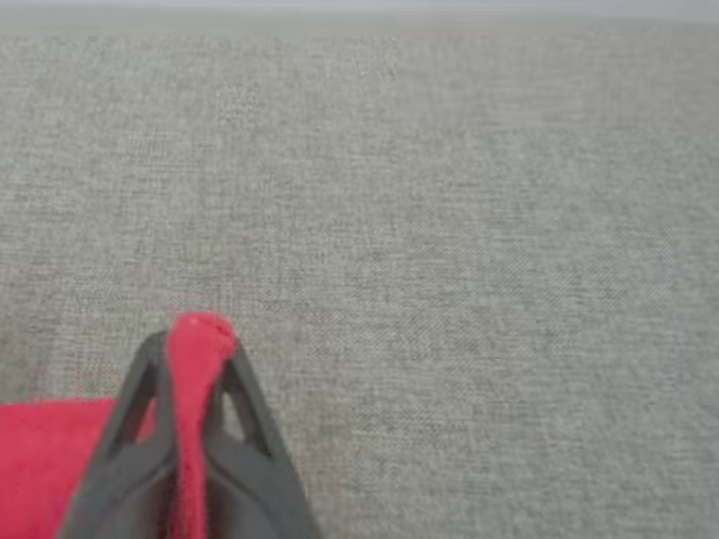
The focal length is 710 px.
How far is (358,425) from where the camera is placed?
144 mm

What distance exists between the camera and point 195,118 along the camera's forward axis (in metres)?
0.202

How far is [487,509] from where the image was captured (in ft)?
0.454

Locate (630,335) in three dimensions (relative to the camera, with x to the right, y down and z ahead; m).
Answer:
(0.060, 0.015, 0.174)

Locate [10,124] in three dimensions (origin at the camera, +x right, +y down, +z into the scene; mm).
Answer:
(-98, -42, 190)

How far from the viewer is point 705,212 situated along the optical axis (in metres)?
0.207

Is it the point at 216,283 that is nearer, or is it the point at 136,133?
the point at 216,283

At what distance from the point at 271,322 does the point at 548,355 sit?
61 mm

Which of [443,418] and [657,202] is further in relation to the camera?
[657,202]

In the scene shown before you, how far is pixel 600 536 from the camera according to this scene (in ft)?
0.457

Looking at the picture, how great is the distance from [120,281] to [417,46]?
0.136 meters

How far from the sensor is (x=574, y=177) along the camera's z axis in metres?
0.208

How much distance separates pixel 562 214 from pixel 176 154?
10.2cm

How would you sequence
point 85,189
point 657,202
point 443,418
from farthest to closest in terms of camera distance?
point 657,202, point 85,189, point 443,418

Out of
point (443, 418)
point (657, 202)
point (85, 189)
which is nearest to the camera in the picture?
point (443, 418)

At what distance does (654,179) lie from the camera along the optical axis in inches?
8.41

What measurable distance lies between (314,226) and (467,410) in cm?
5.9

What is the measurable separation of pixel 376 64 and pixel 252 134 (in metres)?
0.055

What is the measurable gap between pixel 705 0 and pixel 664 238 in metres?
0.303

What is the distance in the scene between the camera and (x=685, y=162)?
22.1 centimetres

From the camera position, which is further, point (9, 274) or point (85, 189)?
point (85, 189)

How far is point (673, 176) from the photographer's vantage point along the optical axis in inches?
8.50

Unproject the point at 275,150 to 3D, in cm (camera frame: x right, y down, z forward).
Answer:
(-2.3, -3.3, 19.7)
